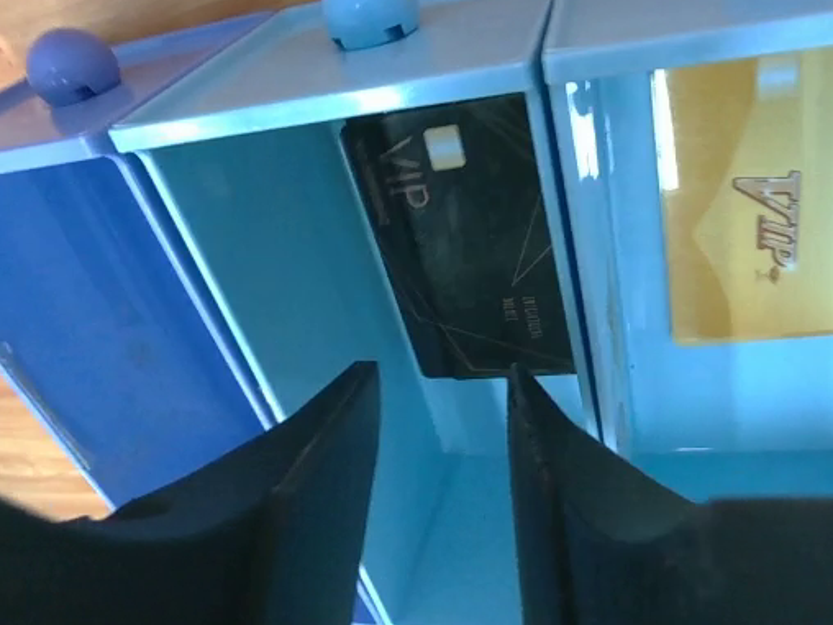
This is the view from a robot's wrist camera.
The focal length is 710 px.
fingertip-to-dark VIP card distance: 5.9 cm
